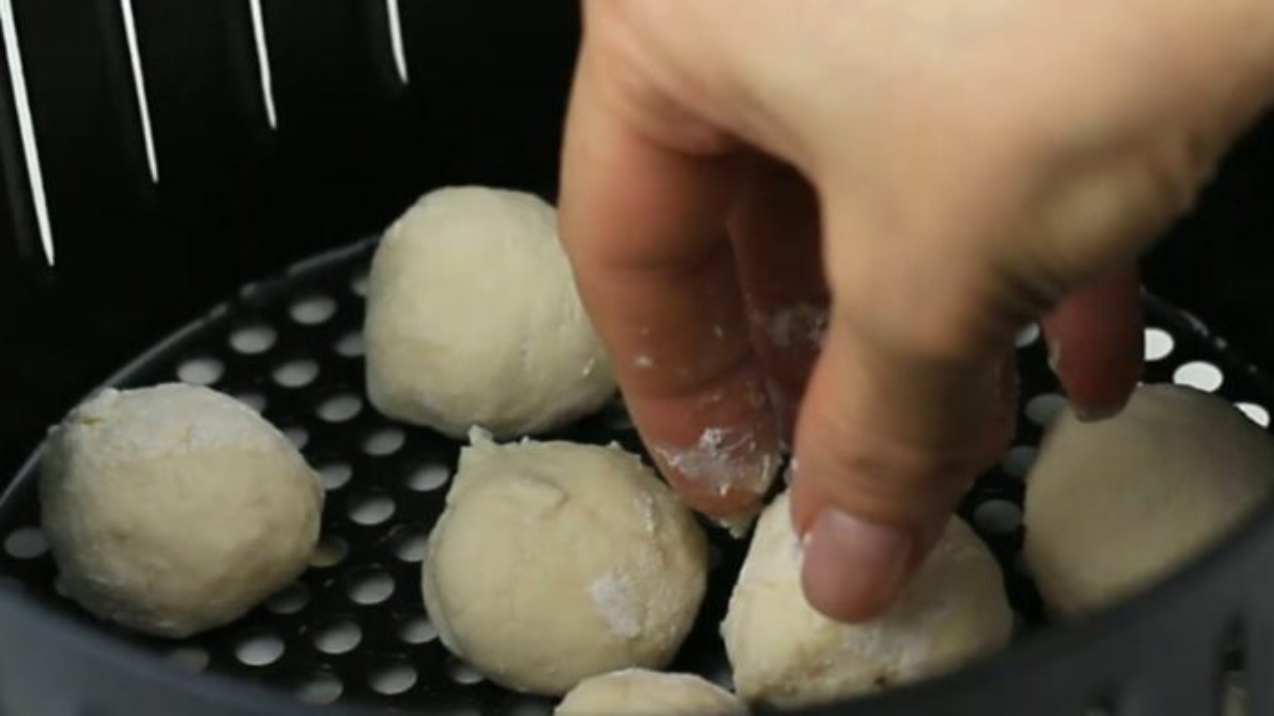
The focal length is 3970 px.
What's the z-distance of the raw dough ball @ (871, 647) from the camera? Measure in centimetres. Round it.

50 cm

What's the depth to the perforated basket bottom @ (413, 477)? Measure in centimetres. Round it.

58 cm

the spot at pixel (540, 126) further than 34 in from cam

No

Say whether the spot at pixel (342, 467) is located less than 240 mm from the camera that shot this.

No

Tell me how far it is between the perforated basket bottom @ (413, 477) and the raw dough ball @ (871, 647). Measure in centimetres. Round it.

10 cm

